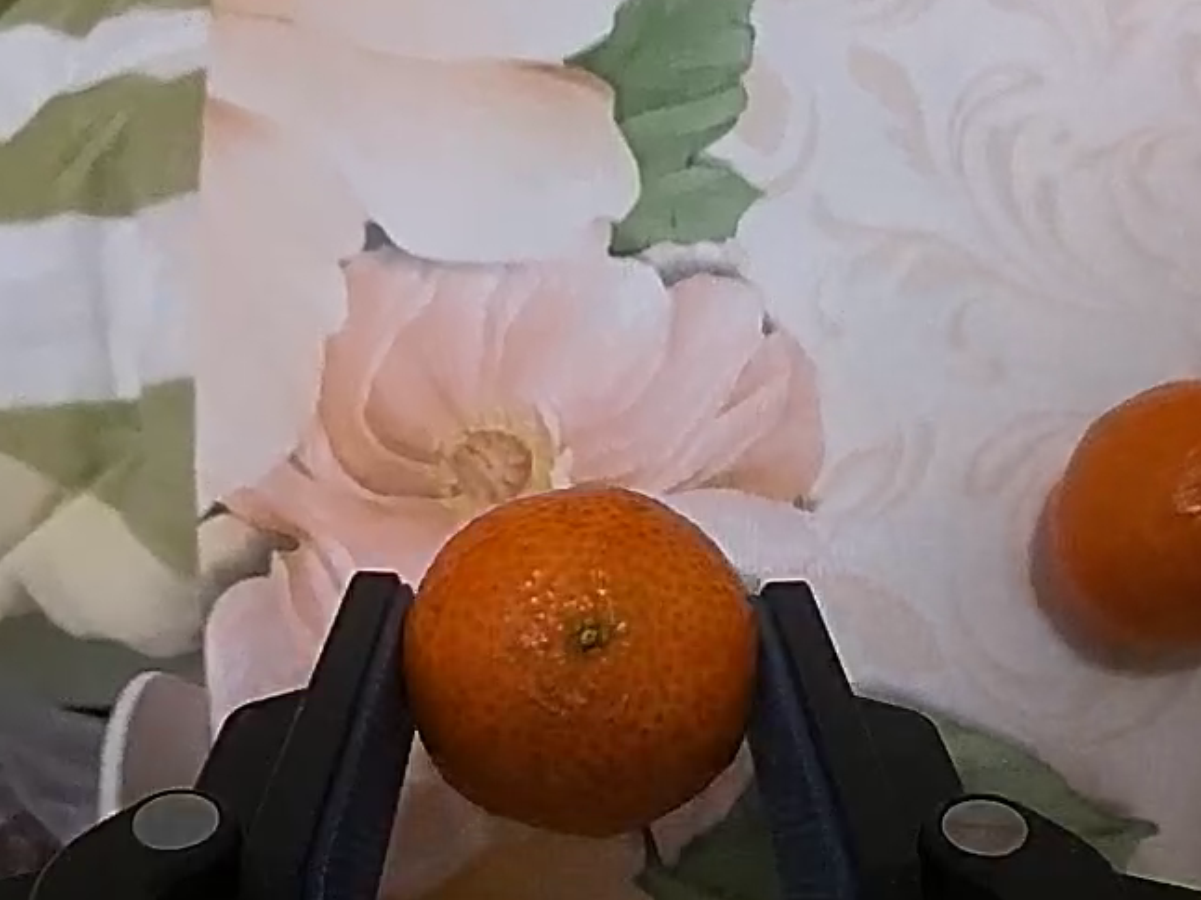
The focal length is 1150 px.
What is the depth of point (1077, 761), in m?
0.141
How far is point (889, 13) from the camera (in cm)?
20.4
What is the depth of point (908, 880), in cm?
7.2
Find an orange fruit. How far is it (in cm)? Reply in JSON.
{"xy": [575, 636], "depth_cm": 9.7}
